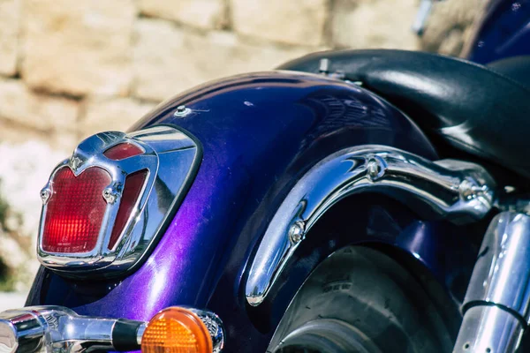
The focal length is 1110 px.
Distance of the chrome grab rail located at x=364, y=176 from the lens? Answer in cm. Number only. 131.6
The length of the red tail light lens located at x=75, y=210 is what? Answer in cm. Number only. 9.7
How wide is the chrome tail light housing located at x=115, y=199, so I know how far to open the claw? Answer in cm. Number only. 13.1
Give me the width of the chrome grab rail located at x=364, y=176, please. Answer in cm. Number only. 5.3
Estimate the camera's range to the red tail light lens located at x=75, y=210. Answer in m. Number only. 1.200
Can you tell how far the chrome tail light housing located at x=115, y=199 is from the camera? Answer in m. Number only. 1.177
